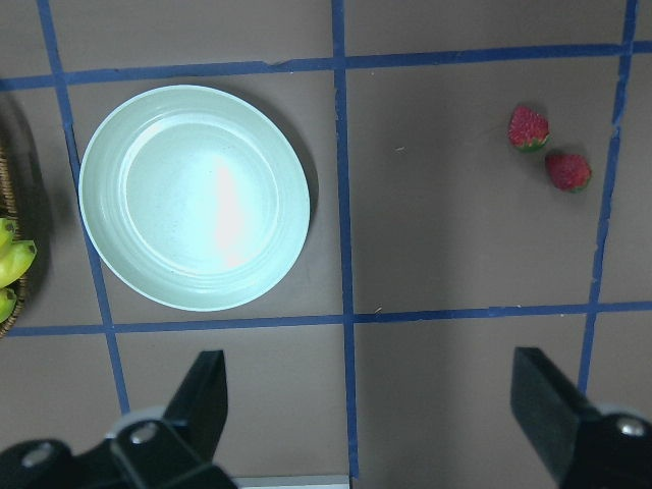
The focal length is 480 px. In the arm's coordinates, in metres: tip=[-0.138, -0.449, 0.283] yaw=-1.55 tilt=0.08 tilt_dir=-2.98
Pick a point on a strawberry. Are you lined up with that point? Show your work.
Strawberry: at (528, 132)
Spot straight below the gripper: (349, 197)
Gap right in the image ≈ 0.145 m
Gap up in the image ≈ 0.056 m
Image right, in the arm's axes = (cos(yaw), sin(yaw)) = (cos(-1.55), sin(-1.55)) = (0.021, -1.000)
Image up, in the arm's axes = (-sin(yaw), cos(yaw)) = (1.000, 0.021)
Move = gap right · image right + gap up · image up = 0.145 · (0.021, -1.000) + 0.056 · (1.000, 0.021) = (0.059, -0.144) m
New position = tip + move = (-0.138, -0.449) + (0.059, -0.144) = (-0.079, -0.593) m
Length of the move = √(0.059² + (-0.144)²) = 0.156 m
Lined up (within 0.02 m)? 0.156 ≥ 0.02, so no
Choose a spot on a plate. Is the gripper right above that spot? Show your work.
Plate: at (196, 203)
Spot straight below the gripper: (349, 197)
Gap right in the image ≈ -0.139 m
Gap up in the image ≈ -0.001 m
Image right, in the arm's axes = (cos(yaw), sin(yaw)) = (cos(-1.55), sin(-1.55)) = (0.021, -1.000)
Image up, in the arm's axes = (-sin(yaw), cos(yaw)) = (1.000, 0.021)
Move = gap right · image right + gap up · image up = -0.139 · (0.021, -1.000) + (-0.001) · (1.000, 0.021) = (-0.004, 0.139) m
New position = tip + move = (-0.138, -0.449) + (-0.004, 0.139) = (-0.142, -0.310) m
Length of the move = √((-0.004)² + 0.139²) = 0.139 m
Lined up (within 0.02 m)? 0.139 ≥ 0.02, so no
